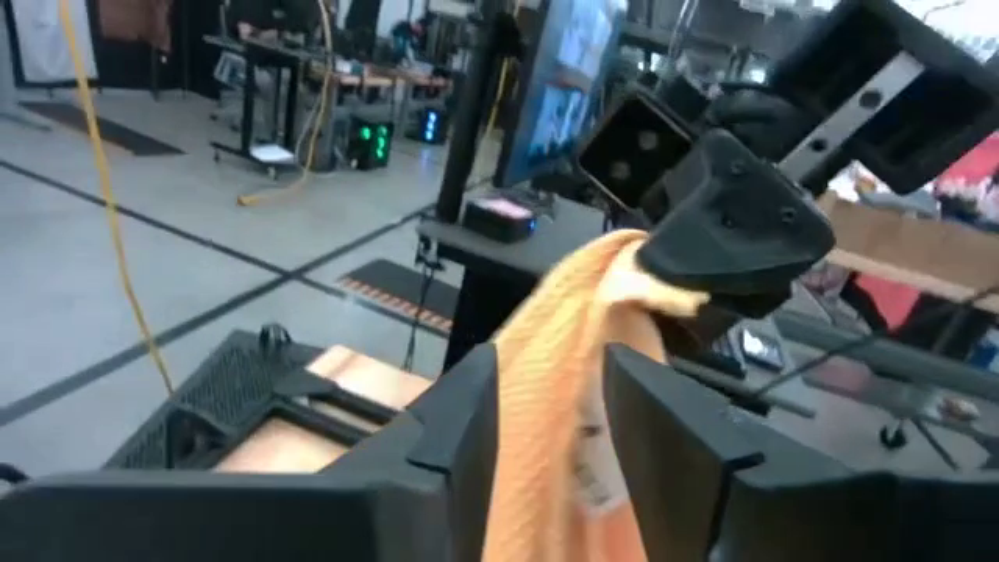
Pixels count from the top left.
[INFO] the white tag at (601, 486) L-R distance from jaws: 1.8 cm right
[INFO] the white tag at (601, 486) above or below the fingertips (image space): below
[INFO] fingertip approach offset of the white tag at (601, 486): 2.2 cm
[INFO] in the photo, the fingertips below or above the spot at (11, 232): below
